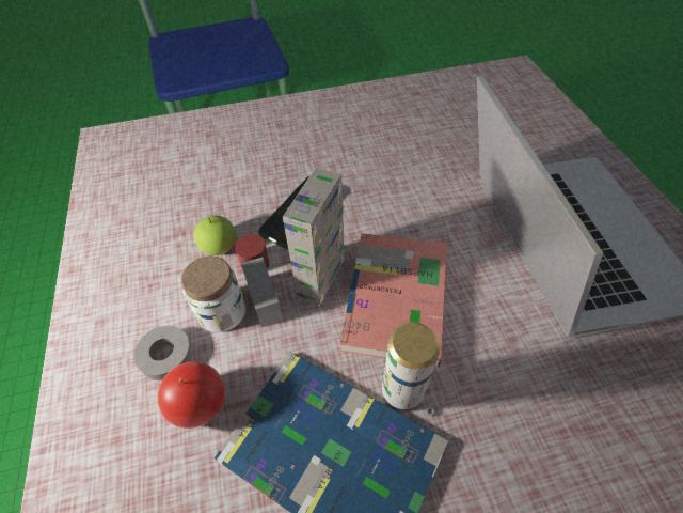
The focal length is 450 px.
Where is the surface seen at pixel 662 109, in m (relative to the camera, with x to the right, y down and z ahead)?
(1.480, -0.677, 2.061)

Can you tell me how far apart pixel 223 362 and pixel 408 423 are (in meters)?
0.251

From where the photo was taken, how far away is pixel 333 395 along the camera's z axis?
554 mm

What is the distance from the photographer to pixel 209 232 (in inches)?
26.03

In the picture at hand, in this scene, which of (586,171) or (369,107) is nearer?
(586,171)

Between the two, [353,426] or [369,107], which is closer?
[353,426]

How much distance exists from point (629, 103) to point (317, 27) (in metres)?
1.690

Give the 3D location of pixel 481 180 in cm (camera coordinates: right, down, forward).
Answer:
(24.8, -13.5, 78.9)

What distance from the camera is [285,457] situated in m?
0.512

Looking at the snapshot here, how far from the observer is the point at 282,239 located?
710 millimetres

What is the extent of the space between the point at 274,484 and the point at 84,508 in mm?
211

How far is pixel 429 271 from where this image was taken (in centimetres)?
65.0

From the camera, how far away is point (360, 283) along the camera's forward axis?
2.101ft

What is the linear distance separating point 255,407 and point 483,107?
1.693 feet

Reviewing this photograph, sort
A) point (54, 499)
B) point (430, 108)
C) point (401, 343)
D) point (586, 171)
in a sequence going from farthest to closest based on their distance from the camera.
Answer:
point (430, 108) > point (586, 171) > point (54, 499) > point (401, 343)

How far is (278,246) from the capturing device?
712 millimetres

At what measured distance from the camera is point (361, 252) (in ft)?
2.212
